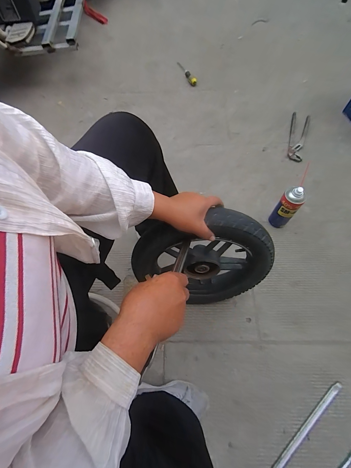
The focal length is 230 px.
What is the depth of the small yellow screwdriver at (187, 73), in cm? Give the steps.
Opposite edges: (177, 62), (195, 86)
Physical size parallel to the image plane ~ 16.5 cm
Apparent size = sqrt((195 - 177)**2 + (86 - 62)**2) = 30 px
Distance = focal length * physical size / apparent size = 230 * 16.5 / 30 = 126.5 cm
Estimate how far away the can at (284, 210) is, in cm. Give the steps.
Opposite edges: (302, 187), (272, 226)
Physical size parallel to the image plane ~ 16.2 cm
Apparent size = sqrt((302 - 272)**2 + (226 - 187)**2) = 49 px
Distance = focal length * physical size / apparent size = 230 * 16.2 / 49 = 76.0 cm
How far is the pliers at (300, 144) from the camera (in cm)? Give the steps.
Opposite edges: (307, 115), (298, 162)
Physical size parallel to the image plane ~ 21.4 cm
Apparent size = sqrt((307 - 298)**2 + (162 - 115)**2) = 48 px
Distance = focal length * physical size / apparent size = 230 * 21.4 / 48 = 102.5 cm
